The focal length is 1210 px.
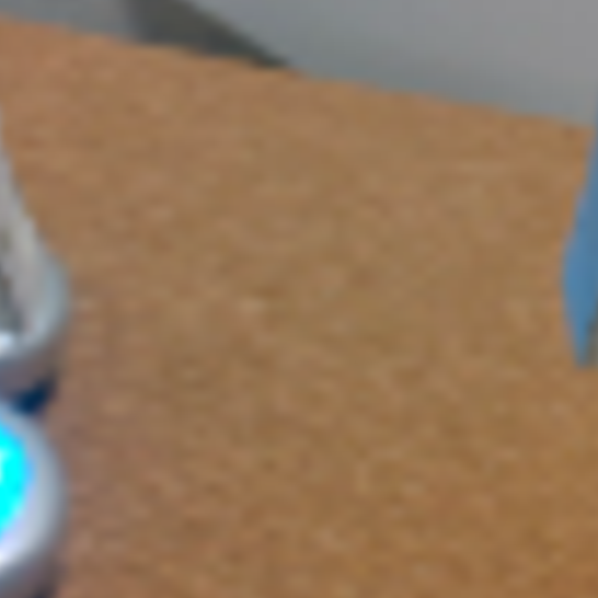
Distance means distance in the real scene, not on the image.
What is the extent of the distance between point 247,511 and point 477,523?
0.251ft

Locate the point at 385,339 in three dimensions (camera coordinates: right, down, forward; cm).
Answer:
(3.2, 1.5, 44.6)

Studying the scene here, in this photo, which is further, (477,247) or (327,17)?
(327,17)

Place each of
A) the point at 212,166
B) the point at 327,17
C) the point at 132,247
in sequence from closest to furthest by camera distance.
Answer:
the point at 132,247
the point at 212,166
the point at 327,17

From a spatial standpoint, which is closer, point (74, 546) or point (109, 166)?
point (74, 546)

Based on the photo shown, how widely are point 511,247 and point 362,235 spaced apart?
0.067 metres

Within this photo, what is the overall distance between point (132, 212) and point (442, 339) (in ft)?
0.418

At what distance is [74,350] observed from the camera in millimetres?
405

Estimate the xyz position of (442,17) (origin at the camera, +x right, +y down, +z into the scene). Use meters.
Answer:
(0.106, -0.208, 0.889)

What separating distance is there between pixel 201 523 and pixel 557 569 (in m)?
0.116

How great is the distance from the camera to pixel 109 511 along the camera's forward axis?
361 mm

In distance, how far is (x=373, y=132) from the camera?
21.46 inches

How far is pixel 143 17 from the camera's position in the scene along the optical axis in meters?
1.101

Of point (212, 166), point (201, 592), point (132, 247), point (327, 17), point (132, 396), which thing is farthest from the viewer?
point (327, 17)

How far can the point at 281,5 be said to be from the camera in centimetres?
96.5

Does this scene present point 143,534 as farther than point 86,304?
No

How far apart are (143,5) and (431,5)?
316 millimetres

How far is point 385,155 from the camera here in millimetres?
534

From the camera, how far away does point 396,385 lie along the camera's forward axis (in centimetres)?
43.1

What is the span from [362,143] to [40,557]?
28.2 cm

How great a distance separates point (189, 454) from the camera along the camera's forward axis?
38.5 cm

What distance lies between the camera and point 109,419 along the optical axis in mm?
387

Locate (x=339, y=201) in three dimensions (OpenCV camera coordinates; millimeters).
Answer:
(17, -41, 502)
